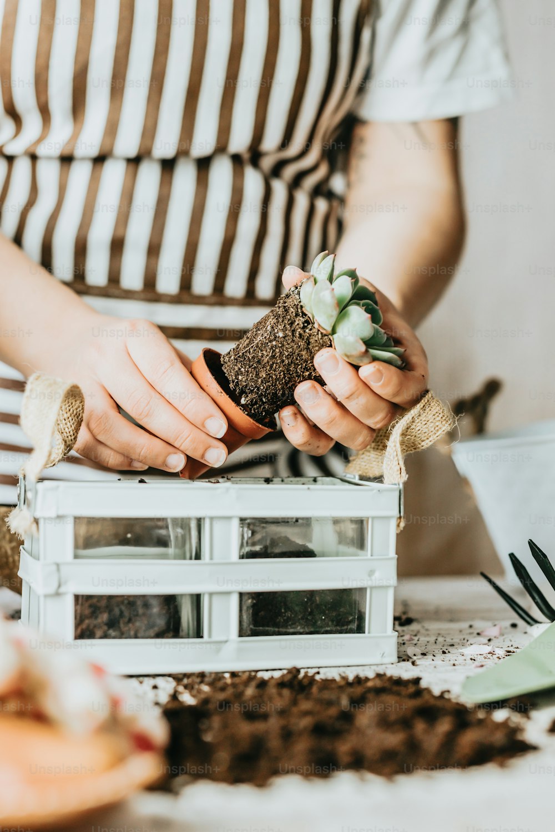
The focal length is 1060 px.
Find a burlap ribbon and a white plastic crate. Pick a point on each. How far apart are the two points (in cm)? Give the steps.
Burlap ribbon: at (46, 432), depth ≈ 52.1 cm
White plastic crate: at (216, 573), depth ≈ 53.7 cm
Difference across the image ≈ 10.9 cm
Depth difference = 53.7 - 52.1 = 1.6 cm
Distance = sqrt(difference across the image^2 + depth difference^2) = sqrt(10.9^2 + 1.6^2) = 11.0 cm
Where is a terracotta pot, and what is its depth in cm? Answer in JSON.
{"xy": [226, 405], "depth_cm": 59.4}
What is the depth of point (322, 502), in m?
0.551
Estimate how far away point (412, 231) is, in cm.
76.8
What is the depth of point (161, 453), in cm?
60.1
